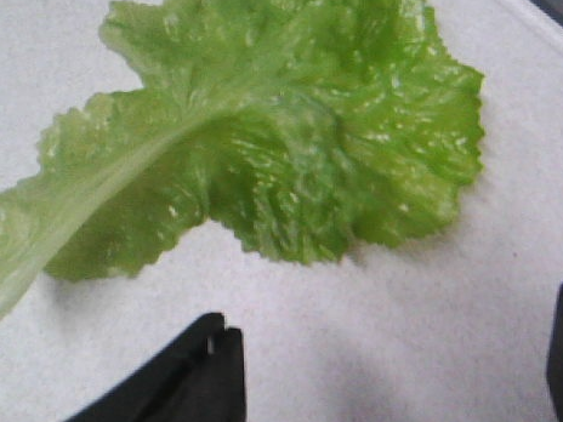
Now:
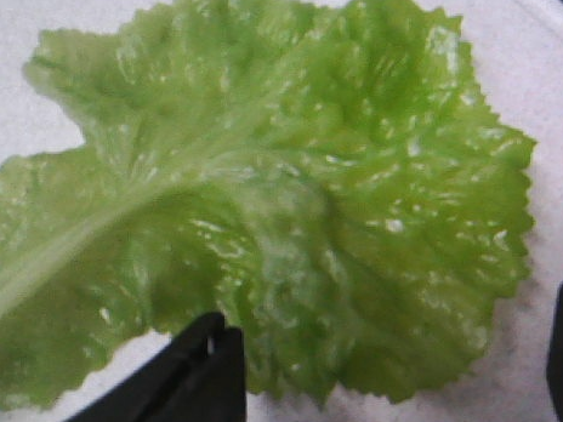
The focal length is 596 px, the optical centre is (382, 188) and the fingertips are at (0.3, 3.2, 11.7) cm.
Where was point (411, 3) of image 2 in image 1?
out of view
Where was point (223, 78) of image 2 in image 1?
[247, 36]
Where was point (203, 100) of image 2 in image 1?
[234, 52]
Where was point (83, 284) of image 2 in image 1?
[155, 186]
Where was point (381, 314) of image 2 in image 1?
[379, 195]
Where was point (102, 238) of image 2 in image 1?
[169, 151]
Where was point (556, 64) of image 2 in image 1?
[499, 25]
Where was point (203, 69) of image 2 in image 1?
[231, 30]
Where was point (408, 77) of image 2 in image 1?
[387, 33]
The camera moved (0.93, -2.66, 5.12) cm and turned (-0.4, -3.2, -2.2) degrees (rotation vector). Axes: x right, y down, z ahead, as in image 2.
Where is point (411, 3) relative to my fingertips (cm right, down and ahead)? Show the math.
In image 1: out of view, so can't triangulate
Depth ≈ 16.8 cm
Right of the camera = (x − centre x) × depth / focal length = (411 − 382) × 16.8 / 596 = 0.8 cm
Down from the camera = (y − centre y) × depth / focal length = (3 − 188) × 16.8 / 596 = -5.2 cm
From the fingertips = (right, down, depth) − fingertips = (0.8, -5.2, 16.8) − (0.3, 3.2, 11.7) = (0.5, -8.4, 5.1) cm
Between the fingers? no
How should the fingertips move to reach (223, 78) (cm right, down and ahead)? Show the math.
In image 1: (247, 36)
Lens distortion: small
With the camera's turn undone = (247, 36) rotated by (0.4, 3.2, 2.2) degrees = (287, 29)
Parallax in x = 287 − 223 = 64 px
Pixels from centre = 287 − 382 = -95 px
Depth = (focal length × move right − pixels from centre × move ahead) / parallax = (596 × 0.93 − (-95) × 5.12) / 64 = (554.28 − (-486.4)) / 64 = 1040.68 / 64 = 16.3 cm
Right of the camera = (x − centre x) × depth / focal length = (223 − 382) × 16.3 / 596 = -4.3 cm
Down from the camera = (y − centre y) × depth / focal length = (78 − 188) × 16.3 / 596 = -3.0 cm
From the fingertips = (right, down, depth) − fingertips = (-4.3, -3.0, 16.3) − (0.3, 3.2, 11.7) = (-4.6, -6.2, 4.6) cm
Between the fingers? no
